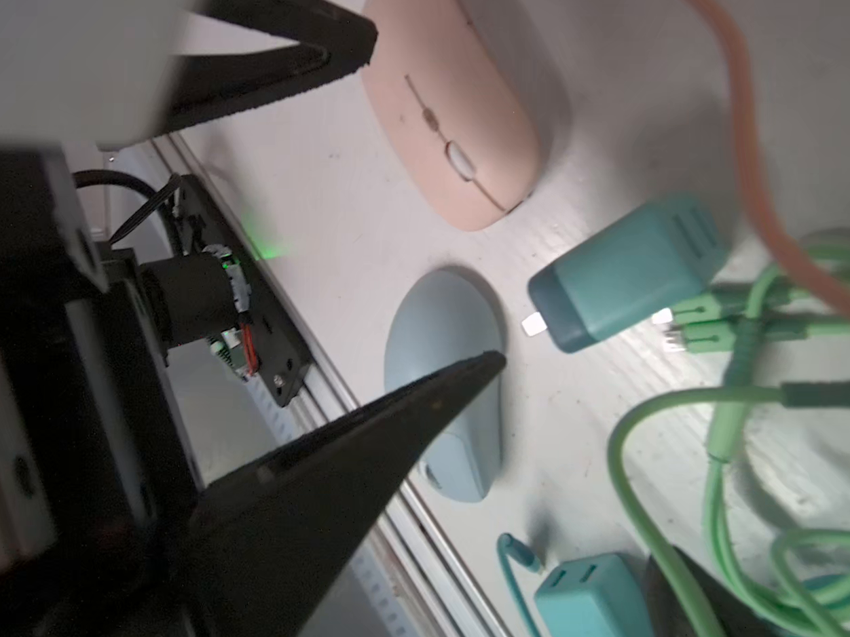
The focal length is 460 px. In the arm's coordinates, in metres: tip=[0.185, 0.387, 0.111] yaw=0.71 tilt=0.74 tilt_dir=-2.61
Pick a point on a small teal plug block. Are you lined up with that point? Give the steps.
Small teal plug block: pixel (656, 256)
Where the gripper would land if it went straight down: (620, 381)
Offset right in the picture ≈ 0.016 m
Offset up in the picture ≈ 0.054 m
Picture right, in the arm's axes = (cos(yaw), sin(yaw)) = (cos(0.71), sin(0.71)) = (0.758, 0.652)
Picture up, in the arm's axes = (-sin(yaw), cos(yaw)) = (-0.652, 0.758)
Move = offset right × picture right + offset up × picture up = 0.016 × (0.758, 0.652) + 0.054 × (-0.652, 0.758) = (-0.023, 0.051) m
Target = tip + move = (0.185, 0.387) + (-0.023, 0.051) = (0.162, 0.438) m
Distance to move = √((-0.023)² + 0.051²) = 0.056 m
Lined up (within 0.02 m)? 0.056 ≥ 0.02, so no
